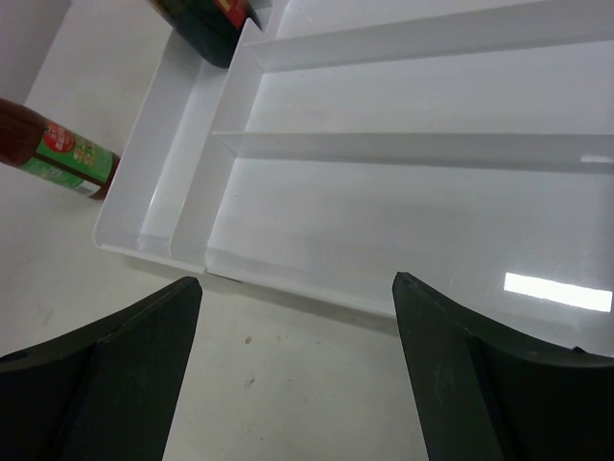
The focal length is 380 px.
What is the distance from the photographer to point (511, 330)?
88 mm

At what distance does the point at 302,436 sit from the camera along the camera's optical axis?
0.221m

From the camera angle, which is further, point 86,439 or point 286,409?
point 286,409

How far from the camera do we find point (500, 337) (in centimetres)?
8.2

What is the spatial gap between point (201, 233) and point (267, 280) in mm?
68

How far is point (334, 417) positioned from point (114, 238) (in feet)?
0.758

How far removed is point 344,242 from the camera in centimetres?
24.5

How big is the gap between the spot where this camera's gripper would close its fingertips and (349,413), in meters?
0.108

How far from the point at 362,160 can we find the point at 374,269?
76 millimetres

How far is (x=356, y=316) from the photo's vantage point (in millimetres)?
228

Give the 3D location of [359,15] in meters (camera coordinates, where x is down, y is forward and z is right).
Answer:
(-0.174, 0.298, 0.040)

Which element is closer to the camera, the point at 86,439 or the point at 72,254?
the point at 86,439

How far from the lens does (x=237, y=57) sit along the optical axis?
0.299 metres

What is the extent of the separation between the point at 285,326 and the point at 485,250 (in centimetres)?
13.1

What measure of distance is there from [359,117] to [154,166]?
0.196m

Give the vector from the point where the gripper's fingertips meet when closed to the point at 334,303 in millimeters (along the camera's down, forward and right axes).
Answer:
(23, 85, 21)

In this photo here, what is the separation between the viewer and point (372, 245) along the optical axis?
0.772 feet

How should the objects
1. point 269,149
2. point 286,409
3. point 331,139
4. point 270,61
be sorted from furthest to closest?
1. point 270,61
2. point 269,149
3. point 331,139
4. point 286,409

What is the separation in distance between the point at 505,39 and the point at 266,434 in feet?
0.935

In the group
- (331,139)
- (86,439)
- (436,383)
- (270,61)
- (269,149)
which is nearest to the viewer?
(86,439)

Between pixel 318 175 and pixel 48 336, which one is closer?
pixel 318 175

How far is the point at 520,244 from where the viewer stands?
0.647 feet

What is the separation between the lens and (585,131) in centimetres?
19.9

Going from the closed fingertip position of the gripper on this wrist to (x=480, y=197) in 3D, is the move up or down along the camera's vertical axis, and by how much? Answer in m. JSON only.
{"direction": "up", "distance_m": 0.040}

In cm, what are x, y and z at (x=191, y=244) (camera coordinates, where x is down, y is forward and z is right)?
(0.8, 28.2, -8.8)

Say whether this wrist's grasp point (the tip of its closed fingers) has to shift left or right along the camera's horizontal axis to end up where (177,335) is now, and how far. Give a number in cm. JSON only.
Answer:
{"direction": "left", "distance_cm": 3.8}

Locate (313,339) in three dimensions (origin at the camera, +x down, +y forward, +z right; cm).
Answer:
(6.6, 23.7, 0.3)
